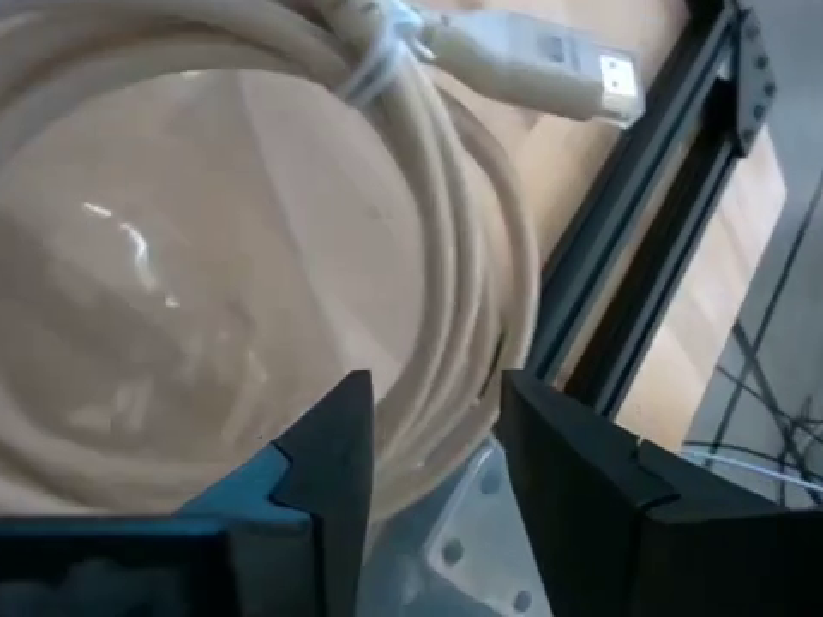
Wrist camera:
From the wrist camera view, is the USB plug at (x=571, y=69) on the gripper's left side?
no
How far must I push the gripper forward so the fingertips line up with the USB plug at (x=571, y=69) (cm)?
3.5
